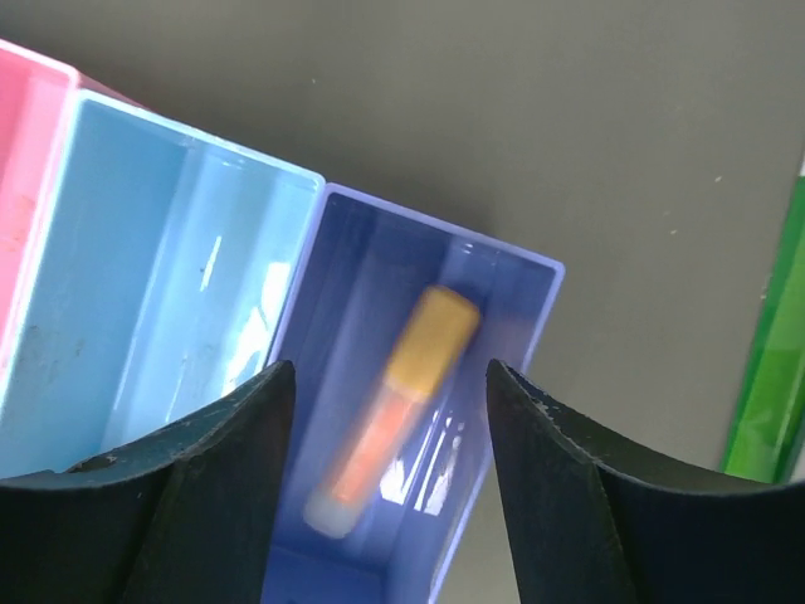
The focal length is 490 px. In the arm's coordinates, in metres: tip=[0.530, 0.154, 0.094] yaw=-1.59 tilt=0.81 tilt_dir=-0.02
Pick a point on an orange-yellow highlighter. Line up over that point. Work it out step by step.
Orange-yellow highlighter: pixel (396, 417)
Going straight down, the gripper lands at: (392, 344)
Offset right in the image ≈ 0.002 m
Offset up in the image ≈ -0.030 m
Image right, in the arm's axes = (cos(yaw), sin(yaw)) = (cos(-1.59), sin(-1.59)) = (-0.019, -1.000)
Image up, in the arm's axes = (-sin(yaw), cos(yaw)) = (1.000, -0.019)
Move = offset right × image right + offset up × image up = 0.002 × (-0.019, -1.000) + (-0.030) × (1.000, -0.019) = (-0.030, -0.001) m
Goal = tip + move = (0.530, 0.154) + (-0.030, -0.001) = (0.500, 0.153) m
Distance to move = √((-0.030)² + (-0.001)²) = 0.030 m
Lined up already (within 0.02 m)? 0.030 ≥ 0.02, so no
